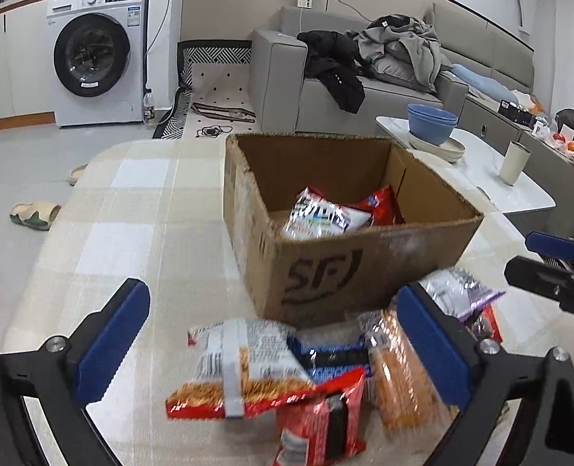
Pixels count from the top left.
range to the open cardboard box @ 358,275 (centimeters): 26.6
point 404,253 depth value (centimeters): 26.7
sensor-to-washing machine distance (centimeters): 171.7
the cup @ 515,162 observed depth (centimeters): 94.6
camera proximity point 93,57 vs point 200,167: point 200,167
